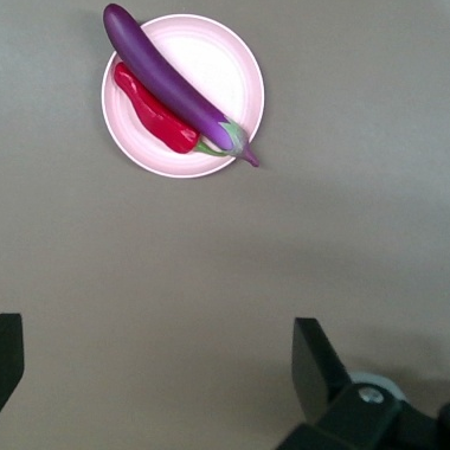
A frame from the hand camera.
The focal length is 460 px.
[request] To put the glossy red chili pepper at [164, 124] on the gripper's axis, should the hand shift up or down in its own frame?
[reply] Up.
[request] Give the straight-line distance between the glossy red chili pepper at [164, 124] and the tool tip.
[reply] 406 millimeters.
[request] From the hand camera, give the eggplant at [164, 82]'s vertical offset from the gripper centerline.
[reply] 131 millimeters up.
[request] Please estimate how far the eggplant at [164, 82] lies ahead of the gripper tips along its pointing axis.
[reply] 371 millimeters.
